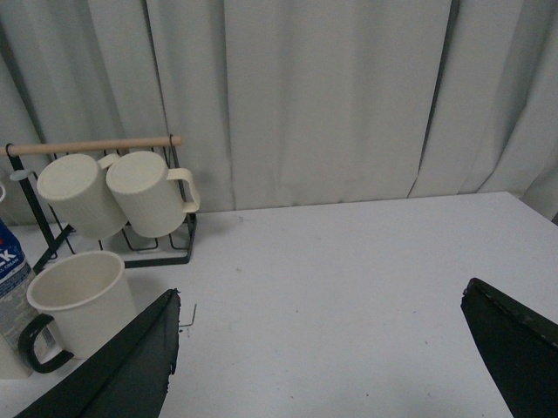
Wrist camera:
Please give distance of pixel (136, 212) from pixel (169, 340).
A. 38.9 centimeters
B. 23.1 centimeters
A
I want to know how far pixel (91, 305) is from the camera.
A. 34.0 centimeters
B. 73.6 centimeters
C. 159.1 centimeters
A
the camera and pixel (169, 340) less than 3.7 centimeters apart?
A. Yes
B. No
B
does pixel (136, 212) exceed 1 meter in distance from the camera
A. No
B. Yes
A
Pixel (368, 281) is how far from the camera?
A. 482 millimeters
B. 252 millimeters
A
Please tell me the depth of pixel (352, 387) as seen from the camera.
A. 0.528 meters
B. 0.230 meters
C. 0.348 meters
C
